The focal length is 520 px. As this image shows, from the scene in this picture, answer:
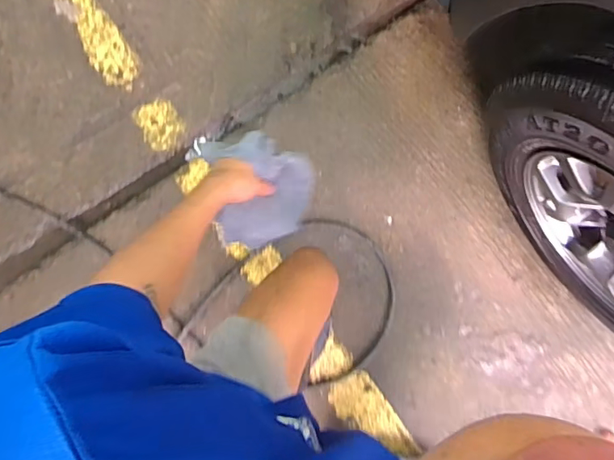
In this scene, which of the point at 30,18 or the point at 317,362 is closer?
the point at 317,362

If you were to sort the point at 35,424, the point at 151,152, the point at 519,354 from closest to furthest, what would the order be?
the point at 35,424
the point at 519,354
the point at 151,152

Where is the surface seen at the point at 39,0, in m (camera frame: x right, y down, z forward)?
(-0.687, -0.594, 1.387)

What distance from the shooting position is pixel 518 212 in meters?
1.033

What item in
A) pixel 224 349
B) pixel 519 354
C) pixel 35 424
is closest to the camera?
pixel 35 424

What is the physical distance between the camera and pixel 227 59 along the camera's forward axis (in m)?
1.313

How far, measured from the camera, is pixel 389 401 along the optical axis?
113.0 centimetres

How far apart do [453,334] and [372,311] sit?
185 mm

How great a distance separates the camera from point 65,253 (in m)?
1.297

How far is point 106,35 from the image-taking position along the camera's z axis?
1.355 m

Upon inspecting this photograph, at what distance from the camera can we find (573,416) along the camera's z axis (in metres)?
1.081

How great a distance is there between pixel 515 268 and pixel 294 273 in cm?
61.9

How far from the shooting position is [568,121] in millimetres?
673

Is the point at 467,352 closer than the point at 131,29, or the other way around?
the point at 467,352

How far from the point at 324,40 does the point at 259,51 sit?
0.536 ft

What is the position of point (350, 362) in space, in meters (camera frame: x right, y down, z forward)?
(0.097, 0.293, 1.158)

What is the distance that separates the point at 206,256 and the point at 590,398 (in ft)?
2.978

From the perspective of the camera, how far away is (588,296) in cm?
100.7

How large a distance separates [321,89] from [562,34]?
0.648m

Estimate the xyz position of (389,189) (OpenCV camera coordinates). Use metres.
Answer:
(0.194, -0.095, 1.209)

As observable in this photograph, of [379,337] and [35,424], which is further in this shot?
[379,337]

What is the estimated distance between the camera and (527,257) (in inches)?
44.51

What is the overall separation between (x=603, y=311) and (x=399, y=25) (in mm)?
804
